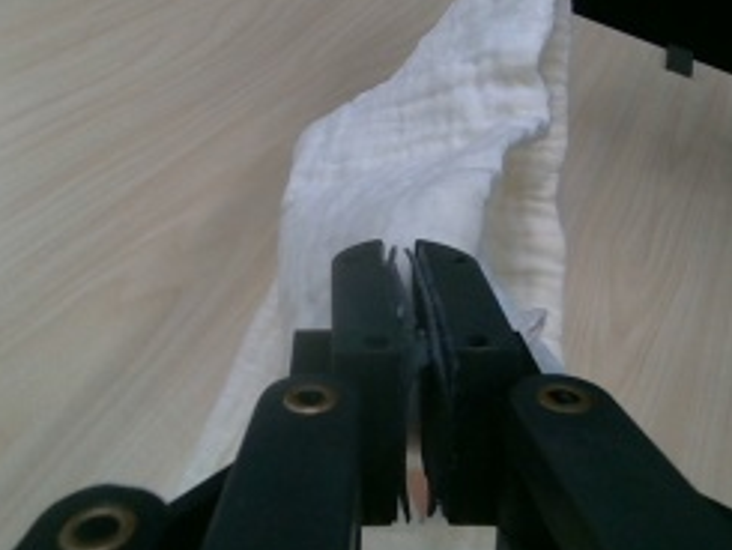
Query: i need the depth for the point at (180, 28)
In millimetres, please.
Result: 402
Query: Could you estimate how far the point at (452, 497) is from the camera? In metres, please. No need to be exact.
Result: 0.08
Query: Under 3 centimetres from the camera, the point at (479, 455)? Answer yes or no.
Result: no
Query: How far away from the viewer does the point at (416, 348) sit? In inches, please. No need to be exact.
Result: 4
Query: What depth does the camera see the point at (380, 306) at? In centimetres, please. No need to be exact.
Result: 9
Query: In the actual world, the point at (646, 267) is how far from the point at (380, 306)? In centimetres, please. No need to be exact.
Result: 28
